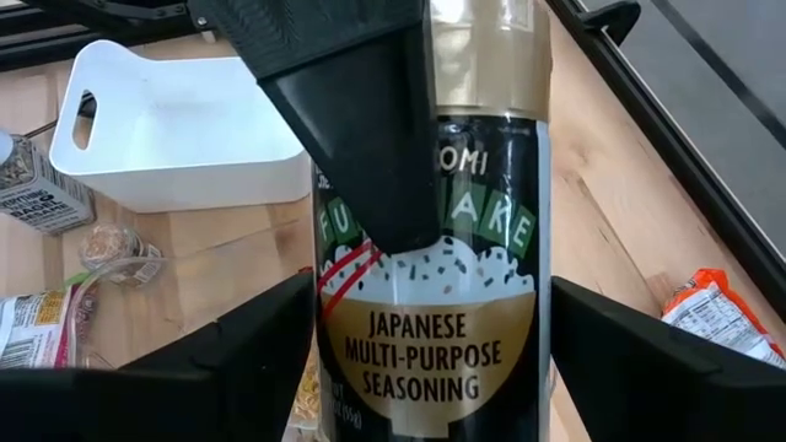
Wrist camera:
Operator: If the seasoning jar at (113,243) is nudged a bit to the left in the camera view, does the horizontal gap between it and the red-and-white packet at (708,311) shrink?
Robot: No.
Operator: Which is nearer to bumping into the bottom border of the picture: the seasoning jar or the red-and-white packet at (708,311)?
Robot: The red-and-white packet.
Operator: Moving from the seasoning jar to the red-and-white packet at (708,311), does the horizontal pixel coordinate increase?
Robot: Yes.
